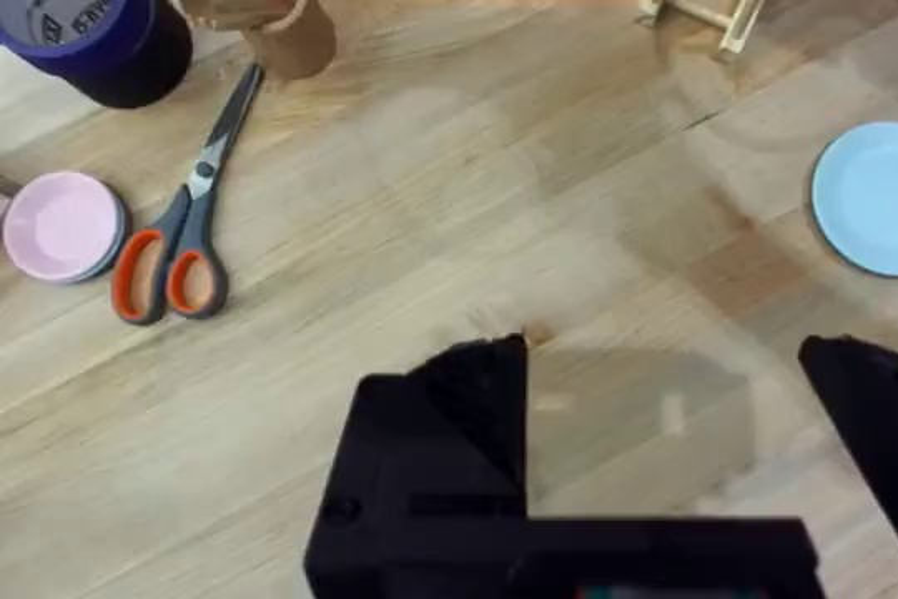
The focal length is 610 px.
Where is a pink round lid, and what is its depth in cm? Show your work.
Pixel: (62, 225)
Edges: (64, 172), (64, 283)
Size in pixels = 283 - 172 = 111 px
Physical size: about 8.2 cm
Distance from the camera = focal length * physical size / size in pixels = 610 * 8.2 / 111 = 45.1 cm
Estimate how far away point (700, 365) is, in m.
0.421
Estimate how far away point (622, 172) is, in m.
0.446
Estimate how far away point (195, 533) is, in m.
0.407
